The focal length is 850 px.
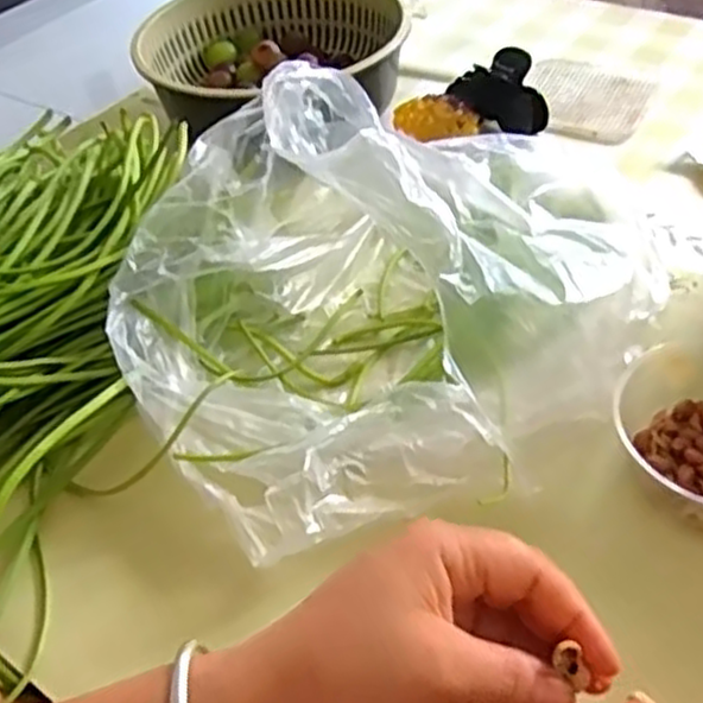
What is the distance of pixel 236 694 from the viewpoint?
0.293m

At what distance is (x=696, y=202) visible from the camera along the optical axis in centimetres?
60.2

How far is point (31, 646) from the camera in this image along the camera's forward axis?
1.336ft

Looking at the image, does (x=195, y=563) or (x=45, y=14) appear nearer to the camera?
(x=195, y=563)

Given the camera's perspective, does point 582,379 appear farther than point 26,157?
No

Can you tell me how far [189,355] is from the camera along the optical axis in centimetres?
48.2

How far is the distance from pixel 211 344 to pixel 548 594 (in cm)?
25.7

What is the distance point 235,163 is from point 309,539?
0.869 feet

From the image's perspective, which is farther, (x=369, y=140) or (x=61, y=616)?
(x=369, y=140)

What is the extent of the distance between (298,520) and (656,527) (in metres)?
0.180

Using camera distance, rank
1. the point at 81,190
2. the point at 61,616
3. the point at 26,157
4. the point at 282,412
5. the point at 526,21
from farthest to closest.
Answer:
1. the point at 526,21
2. the point at 26,157
3. the point at 81,190
4. the point at 282,412
5. the point at 61,616

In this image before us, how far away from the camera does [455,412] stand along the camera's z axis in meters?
0.447

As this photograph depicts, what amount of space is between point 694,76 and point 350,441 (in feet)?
1.680

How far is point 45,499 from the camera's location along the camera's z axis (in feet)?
1.488

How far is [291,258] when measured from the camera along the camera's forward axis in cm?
51.2

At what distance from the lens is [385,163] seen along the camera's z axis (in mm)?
460

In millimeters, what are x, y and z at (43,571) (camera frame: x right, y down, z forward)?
(-153, 109, 431)

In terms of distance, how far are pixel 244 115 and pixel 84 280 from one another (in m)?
0.160

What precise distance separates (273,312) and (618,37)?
0.490 m

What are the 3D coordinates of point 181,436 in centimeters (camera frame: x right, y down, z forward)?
(-8.8, 4.4, 44.3)

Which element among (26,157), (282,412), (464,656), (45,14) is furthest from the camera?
(45,14)

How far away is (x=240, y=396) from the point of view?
454 millimetres

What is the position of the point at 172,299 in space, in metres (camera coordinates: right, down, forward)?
(-0.104, -0.030, 0.495)
